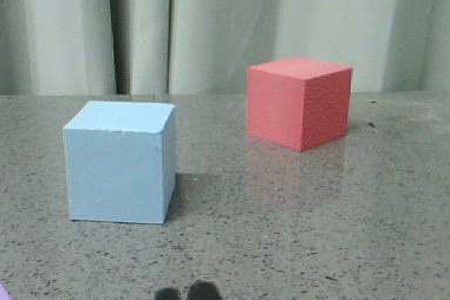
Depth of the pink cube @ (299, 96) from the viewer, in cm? 45.2
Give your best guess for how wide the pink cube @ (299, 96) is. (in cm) 8.4
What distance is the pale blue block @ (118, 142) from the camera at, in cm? 34.3
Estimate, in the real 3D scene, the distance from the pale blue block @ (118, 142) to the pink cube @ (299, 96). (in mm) 173
